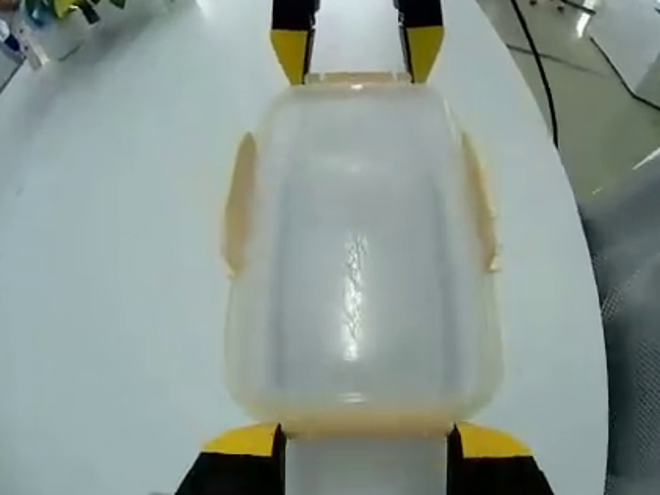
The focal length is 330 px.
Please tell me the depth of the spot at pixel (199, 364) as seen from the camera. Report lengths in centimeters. 18.8 cm.
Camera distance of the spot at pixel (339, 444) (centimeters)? 16.3 cm.
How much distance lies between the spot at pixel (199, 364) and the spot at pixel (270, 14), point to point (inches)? 16.3 in.
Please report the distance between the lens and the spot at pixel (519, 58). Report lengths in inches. 60.6 in.
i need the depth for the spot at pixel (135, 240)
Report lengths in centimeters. 23.0 cm.
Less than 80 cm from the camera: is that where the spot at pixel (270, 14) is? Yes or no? Yes.
